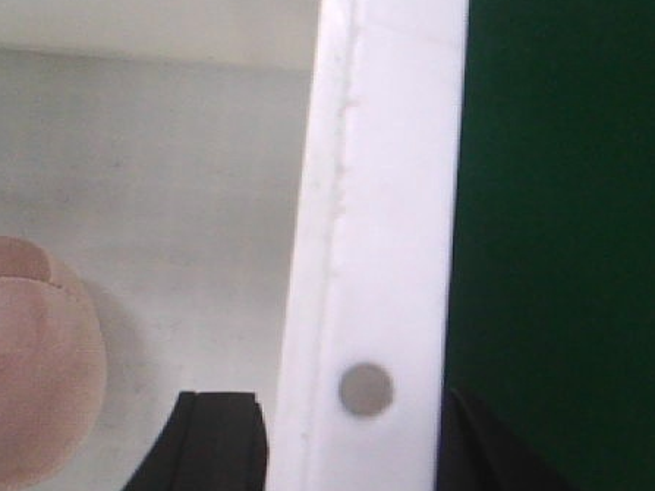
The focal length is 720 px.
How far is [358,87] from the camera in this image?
0.285 feet

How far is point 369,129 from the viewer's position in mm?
86

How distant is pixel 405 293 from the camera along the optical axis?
0.082 m

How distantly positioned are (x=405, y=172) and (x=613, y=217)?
0.306m

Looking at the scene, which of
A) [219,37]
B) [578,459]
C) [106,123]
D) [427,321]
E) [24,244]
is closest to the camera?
[427,321]

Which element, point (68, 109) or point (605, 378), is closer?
point (68, 109)

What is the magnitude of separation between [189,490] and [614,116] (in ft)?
1.123

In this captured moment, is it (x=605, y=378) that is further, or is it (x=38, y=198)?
(x=605, y=378)

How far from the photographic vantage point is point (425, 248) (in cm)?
8.4

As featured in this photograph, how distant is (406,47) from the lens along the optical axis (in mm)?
88

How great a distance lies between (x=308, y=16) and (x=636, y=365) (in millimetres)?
223

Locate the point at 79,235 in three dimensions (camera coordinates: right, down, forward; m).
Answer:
(-0.100, -0.004, 0.294)

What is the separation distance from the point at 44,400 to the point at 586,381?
0.781 feet

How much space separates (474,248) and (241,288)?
0.402 ft

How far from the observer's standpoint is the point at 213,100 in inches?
11.85

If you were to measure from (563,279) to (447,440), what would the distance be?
27.6 centimetres

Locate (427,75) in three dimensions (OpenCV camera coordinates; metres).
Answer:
(0.012, -0.020, 0.088)

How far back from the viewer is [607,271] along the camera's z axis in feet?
1.165

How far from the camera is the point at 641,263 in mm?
357

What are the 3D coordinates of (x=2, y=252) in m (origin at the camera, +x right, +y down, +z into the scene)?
(-0.109, 0.003, 0.246)

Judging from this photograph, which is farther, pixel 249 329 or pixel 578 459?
pixel 578 459

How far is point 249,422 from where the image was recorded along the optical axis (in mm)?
102

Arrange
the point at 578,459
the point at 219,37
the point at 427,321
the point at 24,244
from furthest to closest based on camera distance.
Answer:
the point at 578,459 → the point at 219,37 → the point at 24,244 → the point at 427,321
